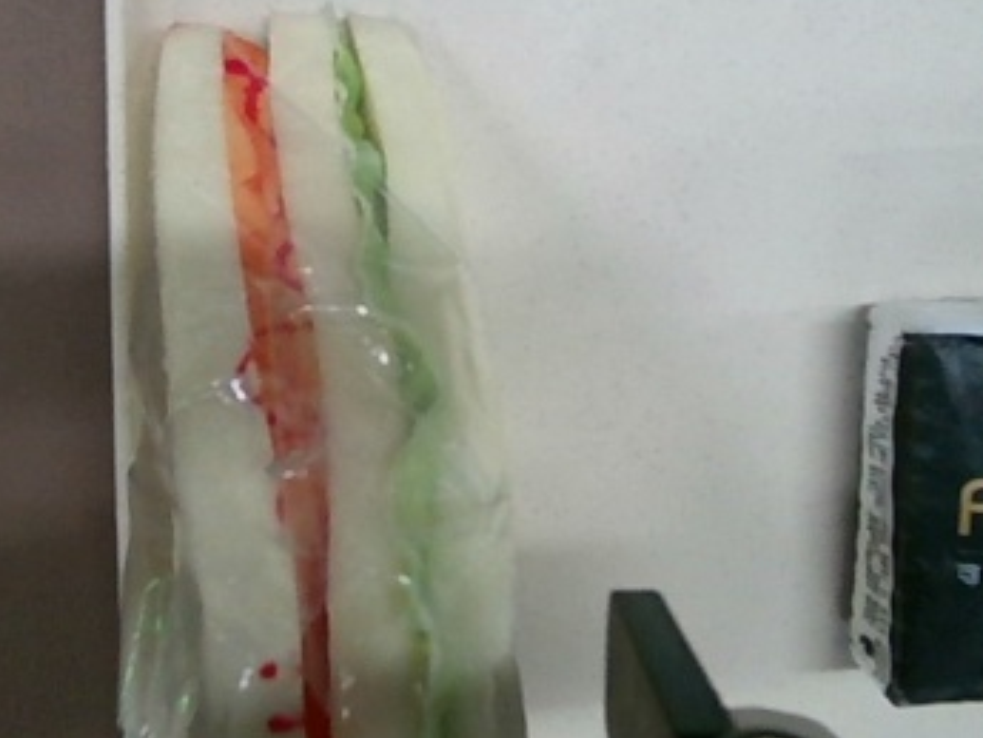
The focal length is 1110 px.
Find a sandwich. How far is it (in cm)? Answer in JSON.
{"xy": [340, 497], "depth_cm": 14.7}
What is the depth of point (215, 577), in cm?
13.9
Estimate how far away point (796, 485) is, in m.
0.228
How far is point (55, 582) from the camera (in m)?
0.230
